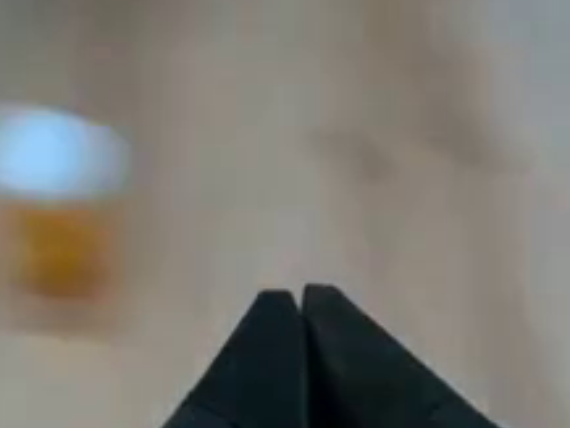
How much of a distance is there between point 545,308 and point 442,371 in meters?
0.058

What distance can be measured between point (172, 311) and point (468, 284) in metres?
0.127

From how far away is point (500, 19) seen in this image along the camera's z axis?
51.1 centimetres

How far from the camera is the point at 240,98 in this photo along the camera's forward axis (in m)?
0.444

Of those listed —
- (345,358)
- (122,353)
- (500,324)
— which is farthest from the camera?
(500,324)

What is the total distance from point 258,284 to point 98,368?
7.6 cm

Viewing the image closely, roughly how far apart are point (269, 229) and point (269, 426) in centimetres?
31.4

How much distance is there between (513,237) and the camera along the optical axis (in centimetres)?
39.6

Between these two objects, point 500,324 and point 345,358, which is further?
point 500,324

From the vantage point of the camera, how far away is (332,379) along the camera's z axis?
0.081 m

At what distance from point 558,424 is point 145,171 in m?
0.206

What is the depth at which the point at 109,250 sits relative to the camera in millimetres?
367

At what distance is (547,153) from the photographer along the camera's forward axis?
43.6 centimetres

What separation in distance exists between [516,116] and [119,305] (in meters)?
0.232

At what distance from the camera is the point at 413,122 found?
443 millimetres

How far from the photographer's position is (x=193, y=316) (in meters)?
0.349

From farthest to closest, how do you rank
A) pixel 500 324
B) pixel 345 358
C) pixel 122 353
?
pixel 500 324 → pixel 122 353 → pixel 345 358

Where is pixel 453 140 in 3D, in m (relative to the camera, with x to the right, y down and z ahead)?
(0.083, -0.037, 0.436)

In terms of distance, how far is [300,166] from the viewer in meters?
0.413

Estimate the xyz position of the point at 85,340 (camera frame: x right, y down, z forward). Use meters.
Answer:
(-0.080, 0.050, 0.336)

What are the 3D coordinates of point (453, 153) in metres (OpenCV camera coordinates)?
(0.081, -0.030, 0.430)
